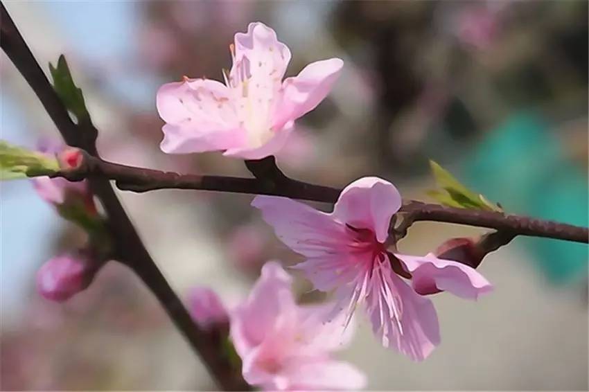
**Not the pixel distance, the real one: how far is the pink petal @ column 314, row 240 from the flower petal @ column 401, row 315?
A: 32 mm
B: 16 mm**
B

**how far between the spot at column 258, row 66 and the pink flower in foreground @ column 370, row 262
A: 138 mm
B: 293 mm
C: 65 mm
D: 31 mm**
D

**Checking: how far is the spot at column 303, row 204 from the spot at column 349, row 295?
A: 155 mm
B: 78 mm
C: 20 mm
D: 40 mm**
C

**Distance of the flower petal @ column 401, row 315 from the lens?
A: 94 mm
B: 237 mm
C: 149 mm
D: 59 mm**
C

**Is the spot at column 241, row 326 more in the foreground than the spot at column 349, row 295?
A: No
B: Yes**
A

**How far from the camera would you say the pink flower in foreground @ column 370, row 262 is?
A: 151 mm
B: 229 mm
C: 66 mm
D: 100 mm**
A

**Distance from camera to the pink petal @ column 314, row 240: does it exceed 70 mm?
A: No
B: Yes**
B

